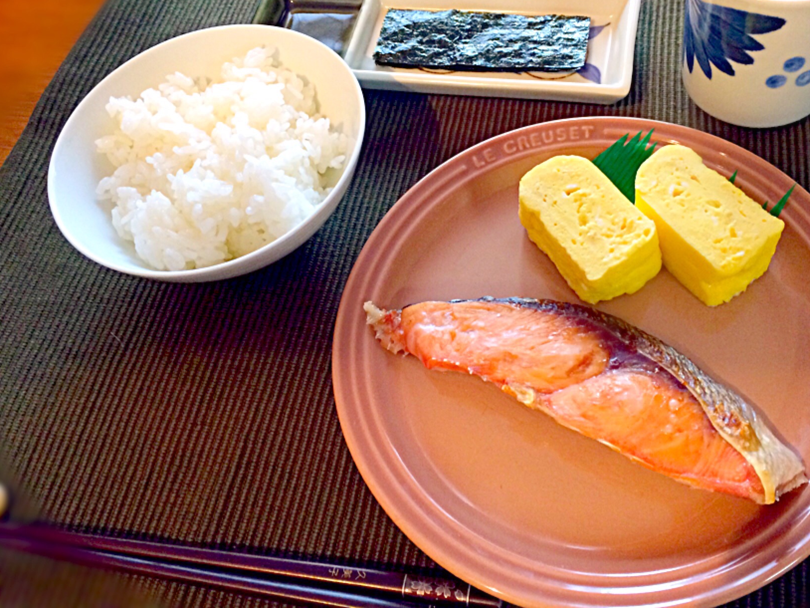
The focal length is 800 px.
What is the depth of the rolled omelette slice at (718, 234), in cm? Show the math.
Edge pixels: (638, 169), (767, 270)
Actual size ≈ 6.1 cm
Size in the image = sqrt((767 - 638)^2 + (270 - 169)^2) = 164 px
Depth = focal length * actual size / size in the image = 800 * 6.1 / 164 = 29.8 cm
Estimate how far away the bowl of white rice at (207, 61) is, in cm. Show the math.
Edge pixels: (51, 154), (359, 152)
Actual size ≈ 12.6 cm
Size in the image = sqrt((359 - 51)^2 + (154 - 152)^2) = 308 px
Depth = focal length * actual size / size in the image = 800 * 12.6 / 308 = 32.7 cm
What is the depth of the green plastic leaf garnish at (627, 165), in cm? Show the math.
Edge pixels: (606, 175), (653, 129)
Actual size ≈ 2.7 cm
Size in the image = sqrt((653 - 606)^2 + (175 - 129)^2) = 66 px
Depth = focal length * actual size / size in the image = 800 * 2.7 / 66 = 32.7 cm
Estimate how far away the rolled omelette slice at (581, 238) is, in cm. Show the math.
Edge pixels: (537, 165), (639, 288)
Actual size ≈ 6.1 cm
Size in the image = sqrt((639 - 537)^2 + (288 - 165)^2) = 160 px
Depth = focal length * actual size / size in the image = 800 * 6.1 / 160 = 30.5 cm
